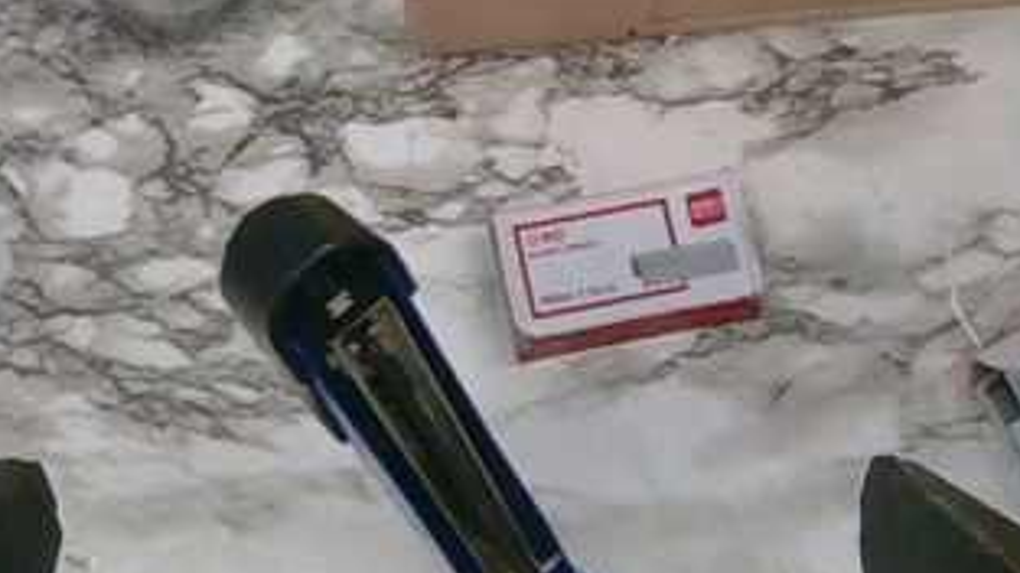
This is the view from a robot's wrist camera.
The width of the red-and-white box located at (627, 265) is 1.6 in.
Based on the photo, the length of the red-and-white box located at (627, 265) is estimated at 2.6 in.
